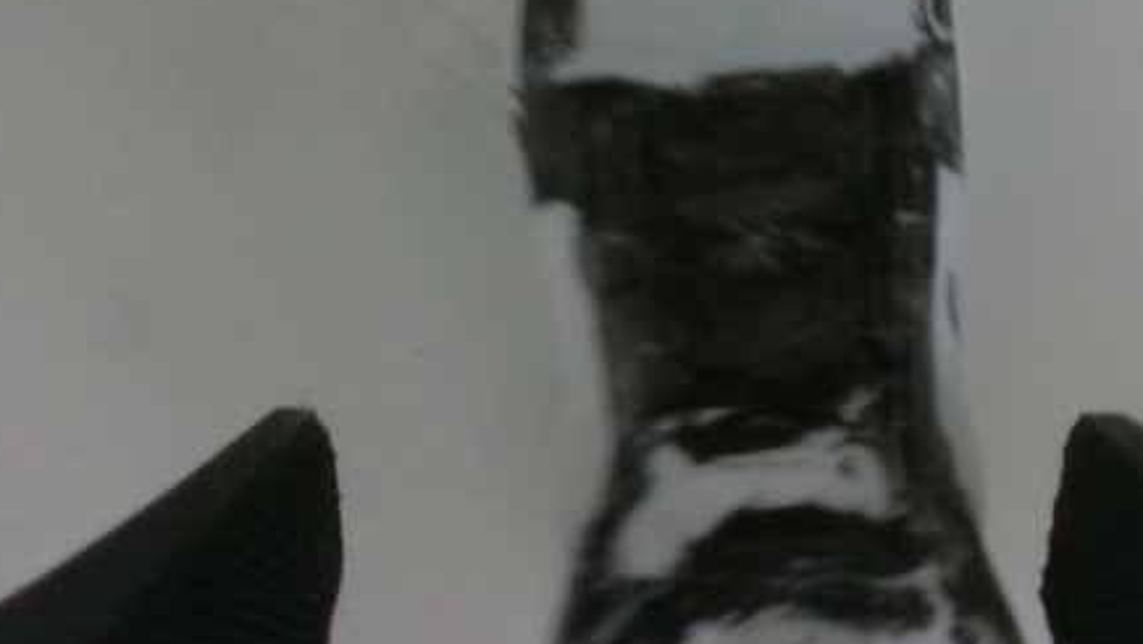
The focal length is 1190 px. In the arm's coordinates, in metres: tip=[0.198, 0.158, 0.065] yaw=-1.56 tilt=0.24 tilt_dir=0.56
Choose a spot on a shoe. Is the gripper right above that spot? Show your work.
Shoe: at (781, 534)
Where the gripper would land: (701, 491)
Offset right in the picture: about 0.008 m
Offset up in the picture: about -0.004 m
Picture right, in the arm's axes = (cos(yaw), sin(yaw)) = (cos(-1.56), sin(-1.56)) = (0.011, -1.000)
Picture up, in the arm's axes = (-sin(yaw), cos(yaw)) = (1.000, 0.011)
Move = offset right * picture right + offset up * picture up = 0.008 * (0.011, -1.000) + (-0.004) * (1.000, 0.011) = (-0.004, -0.008) m
Target = tip + move = (0.198, 0.158) + (-0.004, -0.008) = (0.194, 0.150) m
Distance to move = sqrt((-0.004)^2 + (-0.008)^2) = 0.009 m
Lined up (within 0.02 m)? 0.009 < 0.02, so yes
